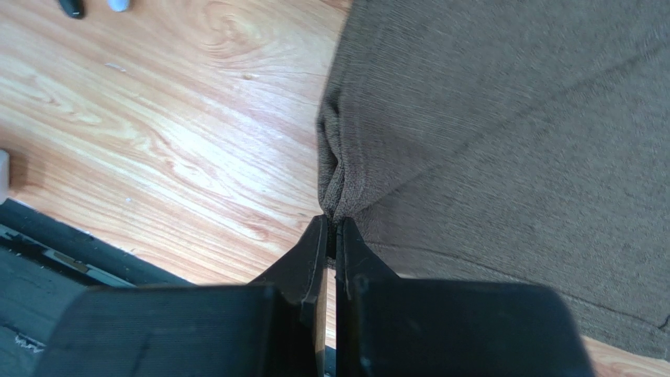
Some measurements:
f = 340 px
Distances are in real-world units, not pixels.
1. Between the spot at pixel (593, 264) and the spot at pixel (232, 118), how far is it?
0.231 meters
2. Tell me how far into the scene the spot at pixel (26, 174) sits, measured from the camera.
0.233 meters
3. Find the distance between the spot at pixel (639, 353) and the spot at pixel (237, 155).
0.272 meters
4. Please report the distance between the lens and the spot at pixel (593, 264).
0.195 meters
